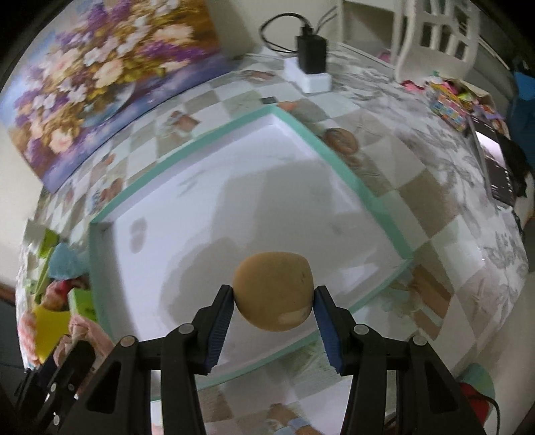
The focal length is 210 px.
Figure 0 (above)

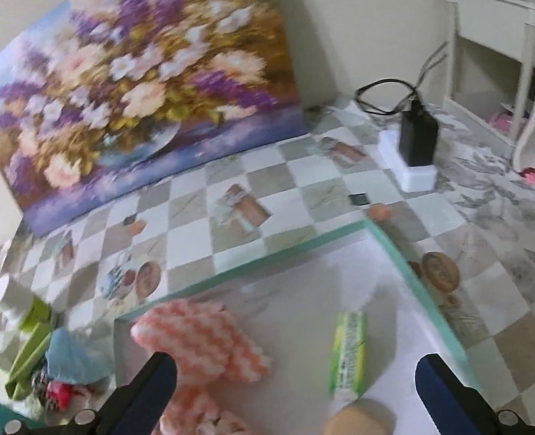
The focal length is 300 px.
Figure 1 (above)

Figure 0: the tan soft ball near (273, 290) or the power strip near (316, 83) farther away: the power strip
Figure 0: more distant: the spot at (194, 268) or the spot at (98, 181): the spot at (98, 181)
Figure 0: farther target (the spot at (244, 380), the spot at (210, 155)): the spot at (210, 155)
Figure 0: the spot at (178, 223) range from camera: 8.1 inches
